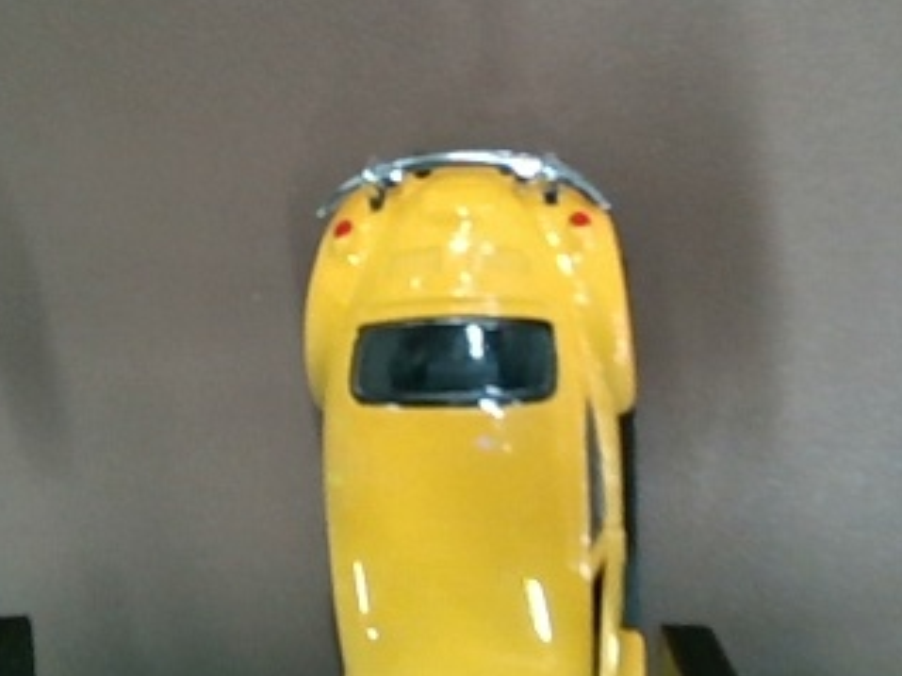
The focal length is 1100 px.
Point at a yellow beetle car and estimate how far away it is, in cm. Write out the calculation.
Location: (467, 349)
Edge pixels: (327, 499), (624, 490)
Size in the image = sqrt((624 - 327)**2 + (499 - 490)**2) = 297 px
Real size ~ 3.9 cm
Depth = focal length * real size / size in the image = 1100 * 3.9 / 297 = 14.4 cm
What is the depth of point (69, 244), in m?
0.170
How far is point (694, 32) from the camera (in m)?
0.150
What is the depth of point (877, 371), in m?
0.159
